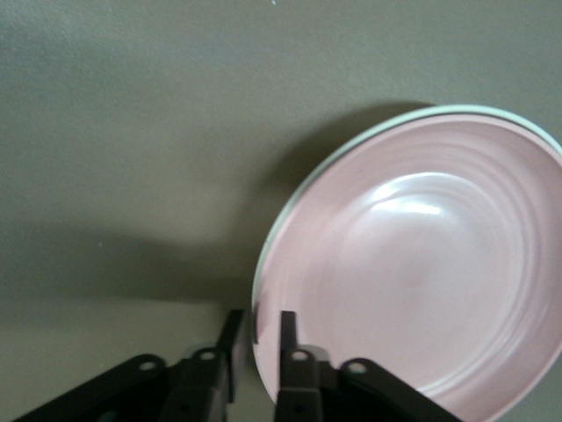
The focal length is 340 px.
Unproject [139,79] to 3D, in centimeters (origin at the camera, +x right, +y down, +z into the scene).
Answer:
(-6.3, -5.9, 14.8)

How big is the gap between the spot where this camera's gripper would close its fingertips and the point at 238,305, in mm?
35

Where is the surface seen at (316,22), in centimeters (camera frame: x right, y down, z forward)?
(1.5, -8.7, 15.3)

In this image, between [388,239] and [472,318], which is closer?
[388,239]

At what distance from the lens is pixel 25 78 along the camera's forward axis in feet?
0.463

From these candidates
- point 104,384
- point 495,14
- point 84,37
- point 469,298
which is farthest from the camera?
point 469,298

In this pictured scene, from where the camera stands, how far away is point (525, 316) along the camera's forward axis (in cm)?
20.4

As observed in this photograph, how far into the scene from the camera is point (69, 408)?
0.090 m

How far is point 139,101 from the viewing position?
0.151 m

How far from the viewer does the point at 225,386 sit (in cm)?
11.6

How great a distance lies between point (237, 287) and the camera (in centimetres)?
19.0

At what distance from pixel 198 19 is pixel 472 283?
0.647 ft

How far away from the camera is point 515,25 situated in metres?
0.168

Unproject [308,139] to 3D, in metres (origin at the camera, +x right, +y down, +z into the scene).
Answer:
(0.012, -0.037, 0.169)

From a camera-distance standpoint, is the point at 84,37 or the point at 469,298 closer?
the point at 84,37

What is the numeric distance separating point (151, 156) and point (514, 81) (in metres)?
0.189

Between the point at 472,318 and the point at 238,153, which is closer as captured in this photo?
the point at 238,153

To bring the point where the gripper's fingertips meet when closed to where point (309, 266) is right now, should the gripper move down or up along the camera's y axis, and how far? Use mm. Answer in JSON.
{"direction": "up", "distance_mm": 35}

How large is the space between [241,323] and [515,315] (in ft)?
0.556

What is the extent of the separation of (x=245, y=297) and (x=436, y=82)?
152mm

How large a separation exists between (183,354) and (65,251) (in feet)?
0.280

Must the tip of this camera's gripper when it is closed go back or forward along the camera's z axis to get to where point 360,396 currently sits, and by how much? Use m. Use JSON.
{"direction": "back", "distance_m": 0.062}

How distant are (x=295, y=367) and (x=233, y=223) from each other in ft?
0.280

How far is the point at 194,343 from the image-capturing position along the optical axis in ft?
0.645

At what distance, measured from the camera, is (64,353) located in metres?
0.186

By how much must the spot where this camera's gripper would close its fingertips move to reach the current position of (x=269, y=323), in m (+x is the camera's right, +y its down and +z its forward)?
(0.003, -0.006, 0.011)

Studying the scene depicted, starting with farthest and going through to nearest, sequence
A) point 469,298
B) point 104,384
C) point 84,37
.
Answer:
point 469,298
point 84,37
point 104,384
